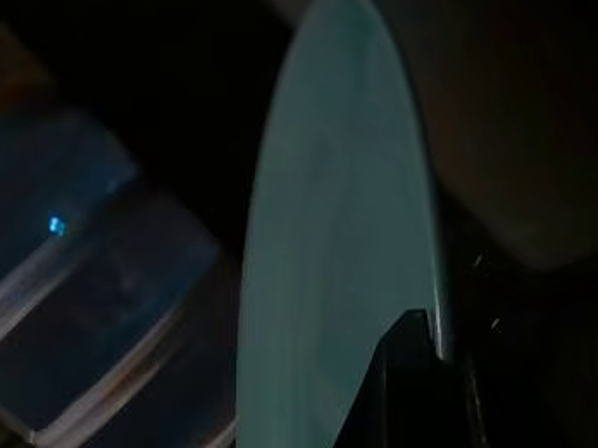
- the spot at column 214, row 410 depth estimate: 60.8 cm.
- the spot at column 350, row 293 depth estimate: 18.7 cm.
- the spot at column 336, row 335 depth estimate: 19.6 cm.
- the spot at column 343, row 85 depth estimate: 17.9 cm.
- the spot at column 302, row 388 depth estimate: 21.4 cm.
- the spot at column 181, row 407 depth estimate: 60.6 cm.
